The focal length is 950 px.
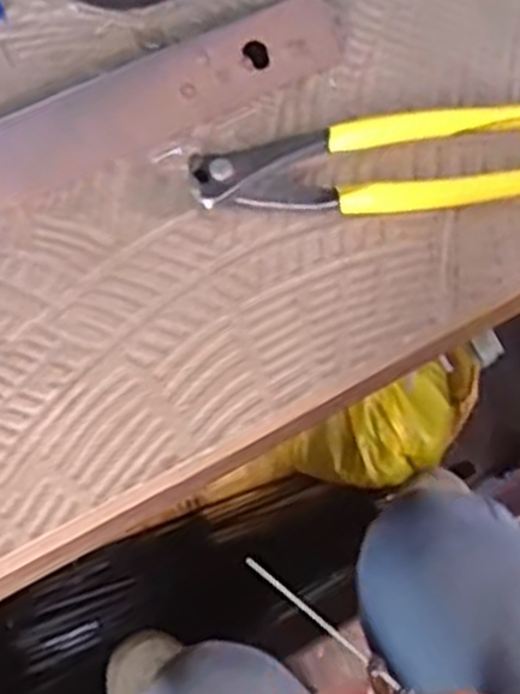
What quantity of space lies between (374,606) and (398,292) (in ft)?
0.87

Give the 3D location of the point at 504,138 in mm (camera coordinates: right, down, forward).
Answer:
(108, -92, 408)

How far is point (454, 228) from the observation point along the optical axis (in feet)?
1.28

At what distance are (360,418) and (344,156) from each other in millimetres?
707

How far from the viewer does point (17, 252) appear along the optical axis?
1.349 feet

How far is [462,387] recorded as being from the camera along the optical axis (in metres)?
1.13

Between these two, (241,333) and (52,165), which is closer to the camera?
(241,333)

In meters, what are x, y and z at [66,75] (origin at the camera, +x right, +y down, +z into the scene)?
(-0.091, -0.129, 0.453)

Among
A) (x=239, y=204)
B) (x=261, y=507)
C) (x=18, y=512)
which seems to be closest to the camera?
(x=18, y=512)

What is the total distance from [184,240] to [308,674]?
762 millimetres

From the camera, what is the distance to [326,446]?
1117 mm

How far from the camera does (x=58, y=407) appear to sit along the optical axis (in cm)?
37.6

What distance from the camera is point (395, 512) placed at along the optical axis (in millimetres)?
582

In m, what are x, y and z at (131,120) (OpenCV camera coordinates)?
(-0.057, -0.101, 0.425)

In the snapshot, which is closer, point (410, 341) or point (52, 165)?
point (410, 341)

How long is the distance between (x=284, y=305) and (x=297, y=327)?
14 mm

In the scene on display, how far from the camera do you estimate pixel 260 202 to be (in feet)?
1.32

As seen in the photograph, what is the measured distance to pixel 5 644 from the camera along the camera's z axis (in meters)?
1.08

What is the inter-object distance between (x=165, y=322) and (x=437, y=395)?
78.5cm

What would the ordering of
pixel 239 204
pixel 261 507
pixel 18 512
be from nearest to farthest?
pixel 18 512, pixel 239 204, pixel 261 507

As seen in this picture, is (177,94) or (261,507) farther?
(261,507)

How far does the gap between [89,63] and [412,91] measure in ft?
0.51

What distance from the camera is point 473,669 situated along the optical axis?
50.7cm
